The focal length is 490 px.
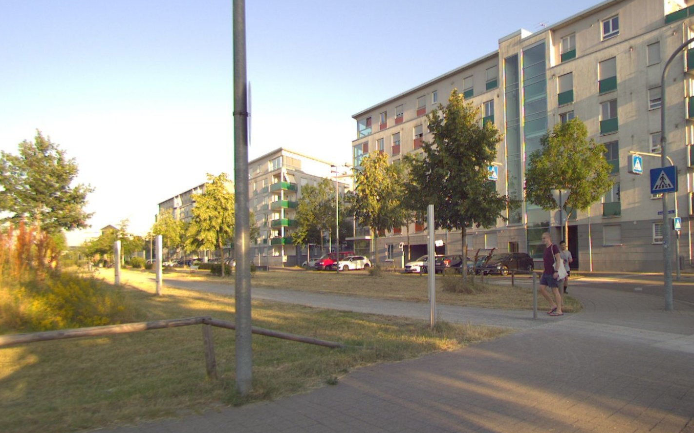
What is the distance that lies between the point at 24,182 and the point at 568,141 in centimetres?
2861

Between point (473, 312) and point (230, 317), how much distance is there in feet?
17.8

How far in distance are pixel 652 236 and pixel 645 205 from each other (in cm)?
201

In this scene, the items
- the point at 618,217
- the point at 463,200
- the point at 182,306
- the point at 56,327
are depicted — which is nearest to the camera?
the point at 56,327

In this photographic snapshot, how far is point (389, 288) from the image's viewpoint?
60.4 feet

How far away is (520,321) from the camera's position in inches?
354

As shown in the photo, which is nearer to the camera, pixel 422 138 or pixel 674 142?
pixel 422 138

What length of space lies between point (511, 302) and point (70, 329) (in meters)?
9.61

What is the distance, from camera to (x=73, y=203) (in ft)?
76.7

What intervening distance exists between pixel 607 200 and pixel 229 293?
27.6m

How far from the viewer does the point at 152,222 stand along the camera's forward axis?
4961cm

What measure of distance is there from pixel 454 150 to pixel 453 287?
4.47m

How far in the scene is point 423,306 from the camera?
39.8 ft

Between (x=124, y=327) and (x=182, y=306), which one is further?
(x=182, y=306)

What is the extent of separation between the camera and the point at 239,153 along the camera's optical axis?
461cm

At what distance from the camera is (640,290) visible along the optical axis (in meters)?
15.8

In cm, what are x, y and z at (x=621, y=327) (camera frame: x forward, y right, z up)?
(811, 476, -186)

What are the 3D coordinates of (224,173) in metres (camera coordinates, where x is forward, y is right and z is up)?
(32.03, -7.93, 2.68)

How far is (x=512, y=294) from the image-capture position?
570 inches

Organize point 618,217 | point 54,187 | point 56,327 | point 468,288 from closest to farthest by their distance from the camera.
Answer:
point 56,327 → point 468,288 → point 54,187 → point 618,217

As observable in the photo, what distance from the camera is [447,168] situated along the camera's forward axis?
1693 centimetres

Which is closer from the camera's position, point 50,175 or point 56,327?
point 56,327

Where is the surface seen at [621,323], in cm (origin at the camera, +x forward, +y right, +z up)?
(867, 508, -191)
